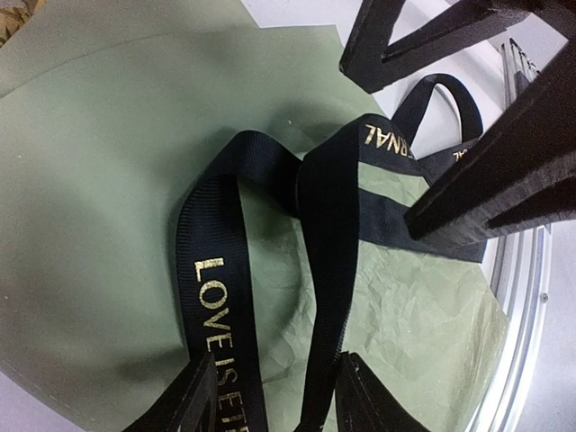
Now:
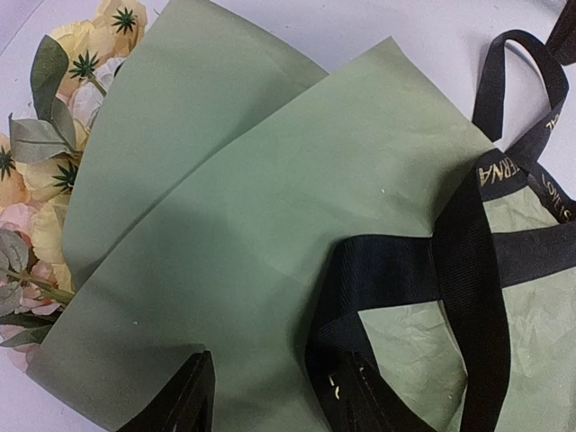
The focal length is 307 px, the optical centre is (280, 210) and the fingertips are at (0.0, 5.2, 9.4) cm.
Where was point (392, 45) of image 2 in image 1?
[333, 30]
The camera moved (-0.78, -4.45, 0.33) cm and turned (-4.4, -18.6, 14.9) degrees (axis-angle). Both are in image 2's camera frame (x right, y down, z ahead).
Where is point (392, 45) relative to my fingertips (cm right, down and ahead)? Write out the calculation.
Match in image 1: (333, 30)
Lens distortion: too large to triangulate
Estimated depth ~ 13.5 cm
Right of the camera ~ 5.8 cm
Down from the camera ~ -8.5 cm
Offset = (right, down, depth) - fingertips = (5.8, -8.5, 13.5) - (0.0, 5.2, 9.4) = (5.8, -13.7, 4.1) cm
Between the fingers? no
